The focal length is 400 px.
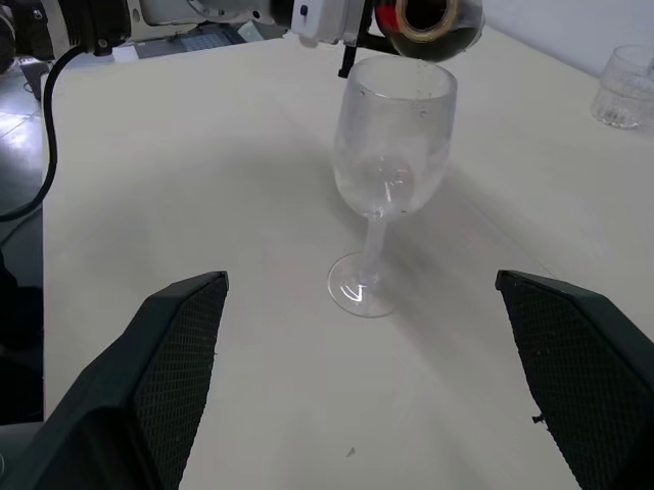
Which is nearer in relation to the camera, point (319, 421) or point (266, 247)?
point (319, 421)

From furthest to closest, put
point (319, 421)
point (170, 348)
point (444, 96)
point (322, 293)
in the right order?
1. point (322, 293)
2. point (319, 421)
3. point (444, 96)
4. point (170, 348)

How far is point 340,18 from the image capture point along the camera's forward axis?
235mm

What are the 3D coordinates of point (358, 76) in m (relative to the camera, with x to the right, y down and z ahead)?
(0.019, -0.087, 0.208)

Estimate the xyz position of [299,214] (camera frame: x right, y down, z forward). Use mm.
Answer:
(-21, -29, 395)

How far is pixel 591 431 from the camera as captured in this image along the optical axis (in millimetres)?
69

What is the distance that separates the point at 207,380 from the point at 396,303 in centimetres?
25.6

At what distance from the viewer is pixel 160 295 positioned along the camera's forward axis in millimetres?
80

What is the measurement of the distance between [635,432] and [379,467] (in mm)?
210

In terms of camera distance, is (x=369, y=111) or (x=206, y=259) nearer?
(x=369, y=111)

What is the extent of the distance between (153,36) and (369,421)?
0.317m

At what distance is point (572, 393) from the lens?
0.243 feet

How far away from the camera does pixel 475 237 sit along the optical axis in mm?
383

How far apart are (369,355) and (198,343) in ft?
0.754

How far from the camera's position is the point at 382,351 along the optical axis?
0.979ft

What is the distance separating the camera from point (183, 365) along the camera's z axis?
74 mm

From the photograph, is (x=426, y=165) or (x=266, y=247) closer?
(x=426, y=165)

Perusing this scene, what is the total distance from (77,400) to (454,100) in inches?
8.14

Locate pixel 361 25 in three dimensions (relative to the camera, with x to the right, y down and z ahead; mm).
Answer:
(24, -134, 244)

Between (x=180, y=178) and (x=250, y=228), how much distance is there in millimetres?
112

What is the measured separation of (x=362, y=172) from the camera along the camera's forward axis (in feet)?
0.734

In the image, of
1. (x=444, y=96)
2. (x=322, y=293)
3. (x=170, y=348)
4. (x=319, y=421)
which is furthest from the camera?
(x=322, y=293)

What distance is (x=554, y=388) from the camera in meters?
0.080
